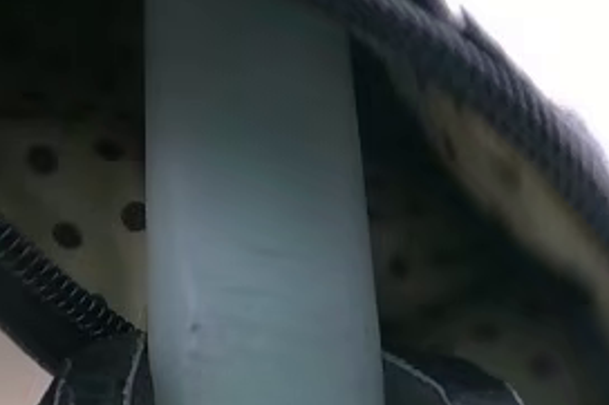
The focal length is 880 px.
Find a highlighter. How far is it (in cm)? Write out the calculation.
Pixel: (256, 383)
Edge pixels: (156, 390), (382, 384)
Apparent size = √((382 − 156)² + (390 − 384)²) = 226 px
Actual size ≈ 2.2 cm
Distance = focal length × actual size ÷ apparent size = 880 × 2.2 ÷ 226 = 8.6 cm
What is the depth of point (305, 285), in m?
0.089
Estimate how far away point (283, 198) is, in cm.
9.2
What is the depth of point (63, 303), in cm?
9.6
